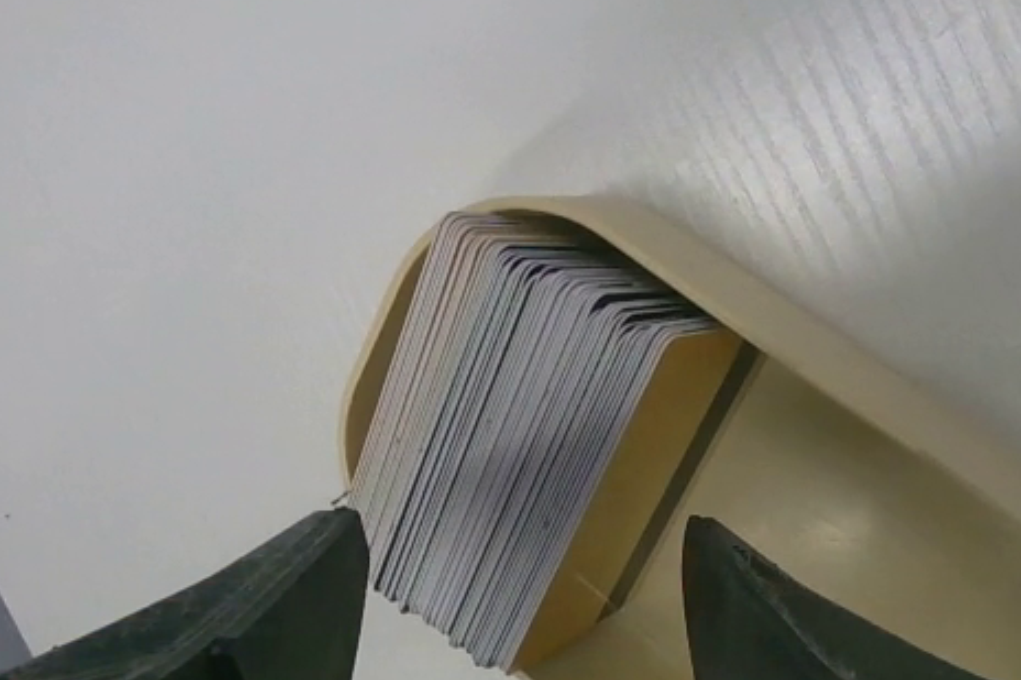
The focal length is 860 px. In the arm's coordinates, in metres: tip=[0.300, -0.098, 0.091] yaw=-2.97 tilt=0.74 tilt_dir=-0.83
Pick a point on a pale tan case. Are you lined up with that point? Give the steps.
Pale tan case: at (841, 472)
Where the gripper would land if it went straight down: (586, 475)
Error right in the image ≈ 0.043 m
Error up in the image ≈ -0.008 m
Image right, in the arm's axes = (cos(yaw), sin(yaw)) = (cos(-2.97), sin(-2.97)) = (-0.985, -0.171)
Image up, in the arm's axes = (-sin(yaw), cos(yaw)) = (0.171, -0.985)
Move = error right × image right + error up × image up = 0.043 × (-0.985, -0.171) + (-0.008) × (0.171, -0.985) = (-0.044, 0.001) m
Target = tip + move = (0.300, -0.098) + (-0.044, 0.001) = (0.256, -0.097) m
Distance to move = √((-0.044)² + 0.001²) = 0.044 m
Lined up (within 0.02 m)? 0.044 ≥ 0.02, so no
